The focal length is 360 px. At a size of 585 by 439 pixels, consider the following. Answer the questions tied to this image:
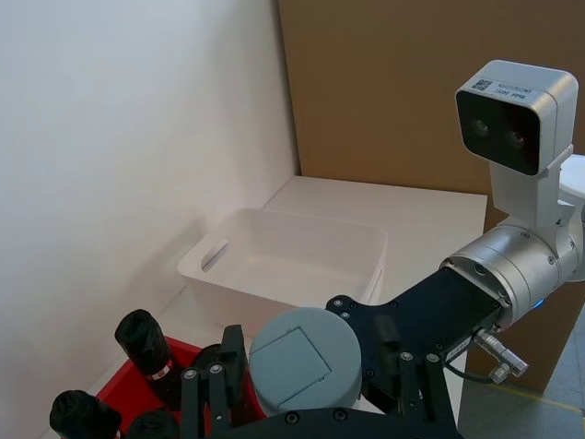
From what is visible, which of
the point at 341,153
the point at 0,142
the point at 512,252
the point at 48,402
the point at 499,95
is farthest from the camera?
the point at 341,153

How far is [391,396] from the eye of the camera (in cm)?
16.0

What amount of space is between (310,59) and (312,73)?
0.031 m

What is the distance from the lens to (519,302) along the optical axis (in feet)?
0.732

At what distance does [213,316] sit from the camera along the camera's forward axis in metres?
0.598

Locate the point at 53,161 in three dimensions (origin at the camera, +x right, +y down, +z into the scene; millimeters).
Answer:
(-301, -73, 455)

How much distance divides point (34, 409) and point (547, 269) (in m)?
0.603

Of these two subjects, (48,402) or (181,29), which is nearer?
(48,402)

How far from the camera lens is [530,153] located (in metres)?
0.163

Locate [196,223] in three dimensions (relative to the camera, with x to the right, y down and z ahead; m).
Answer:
(-0.187, 0.008, 0.710)

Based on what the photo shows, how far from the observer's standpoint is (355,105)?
836mm

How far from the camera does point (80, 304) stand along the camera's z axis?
517 mm

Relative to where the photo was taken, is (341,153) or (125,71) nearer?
(125,71)

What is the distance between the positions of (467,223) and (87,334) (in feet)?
2.337

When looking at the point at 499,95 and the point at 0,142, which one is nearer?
the point at 499,95

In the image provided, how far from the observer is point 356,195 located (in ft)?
2.916

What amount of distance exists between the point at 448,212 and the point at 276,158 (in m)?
0.432

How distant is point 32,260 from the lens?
0.451m

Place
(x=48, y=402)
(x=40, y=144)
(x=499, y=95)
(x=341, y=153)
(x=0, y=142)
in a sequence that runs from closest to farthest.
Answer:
(x=499, y=95) < (x=0, y=142) < (x=40, y=144) < (x=48, y=402) < (x=341, y=153)

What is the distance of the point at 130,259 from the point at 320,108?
1.818 feet

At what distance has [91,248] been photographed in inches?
20.45

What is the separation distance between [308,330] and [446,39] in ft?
2.311

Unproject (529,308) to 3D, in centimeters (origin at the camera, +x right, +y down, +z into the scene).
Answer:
(15.2, 5.7, 23.2)
